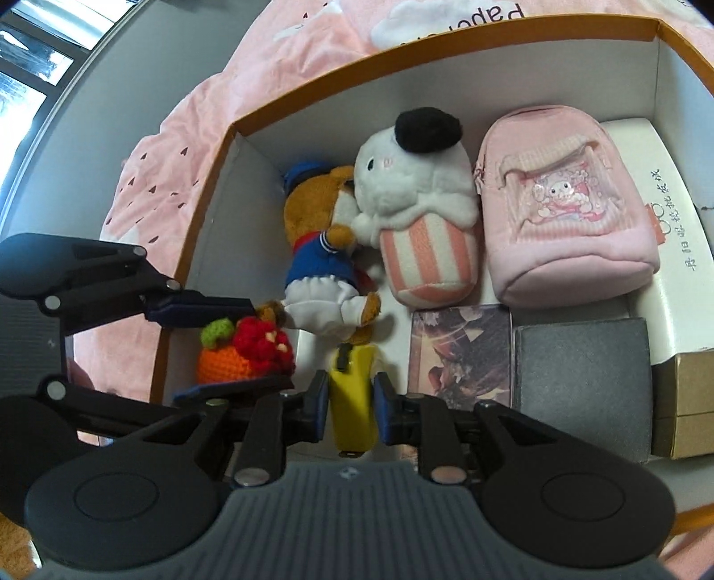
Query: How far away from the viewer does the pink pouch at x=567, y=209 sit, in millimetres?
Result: 130
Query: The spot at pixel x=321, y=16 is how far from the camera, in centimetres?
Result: 32.8
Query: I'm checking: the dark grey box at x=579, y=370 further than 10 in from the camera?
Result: No.
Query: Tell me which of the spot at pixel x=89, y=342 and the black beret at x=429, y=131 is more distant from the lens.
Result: spot at pixel x=89, y=342
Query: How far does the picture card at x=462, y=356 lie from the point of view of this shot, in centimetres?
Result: 16.9
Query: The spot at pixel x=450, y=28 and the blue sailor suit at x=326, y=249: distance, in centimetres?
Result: 24.8
